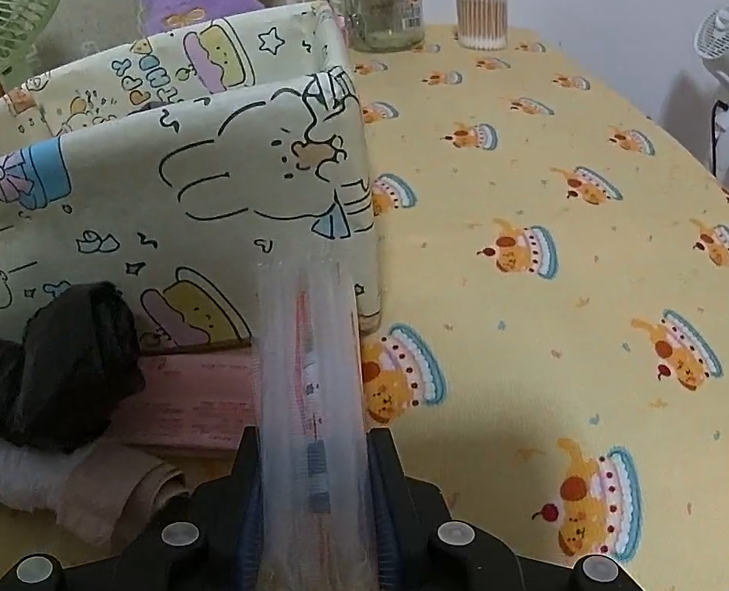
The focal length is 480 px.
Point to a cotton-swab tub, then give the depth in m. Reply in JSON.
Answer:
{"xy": [482, 13], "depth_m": 0.427}

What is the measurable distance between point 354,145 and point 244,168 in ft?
0.10

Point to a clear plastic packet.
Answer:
(312,381)

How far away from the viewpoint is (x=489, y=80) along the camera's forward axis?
37.3cm

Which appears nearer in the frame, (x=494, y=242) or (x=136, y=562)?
(x=136, y=562)

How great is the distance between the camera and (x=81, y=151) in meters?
0.11

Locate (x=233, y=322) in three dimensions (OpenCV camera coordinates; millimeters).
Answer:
(-46, 9, 165)

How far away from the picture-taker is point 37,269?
0.14m

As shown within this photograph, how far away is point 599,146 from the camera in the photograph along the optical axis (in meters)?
0.28

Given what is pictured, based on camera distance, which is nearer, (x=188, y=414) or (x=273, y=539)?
(x=273, y=539)

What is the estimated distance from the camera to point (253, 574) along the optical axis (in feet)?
0.24

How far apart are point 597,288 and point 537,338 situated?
0.139ft

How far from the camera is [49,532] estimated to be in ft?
0.41

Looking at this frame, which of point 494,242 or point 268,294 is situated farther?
point 494,242

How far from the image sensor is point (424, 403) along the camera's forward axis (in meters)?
0.15

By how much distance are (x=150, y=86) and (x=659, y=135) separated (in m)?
0.34

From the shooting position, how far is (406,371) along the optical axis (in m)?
0.17

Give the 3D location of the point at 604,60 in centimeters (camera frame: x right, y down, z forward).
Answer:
(35.4, -34.1, 57.0)
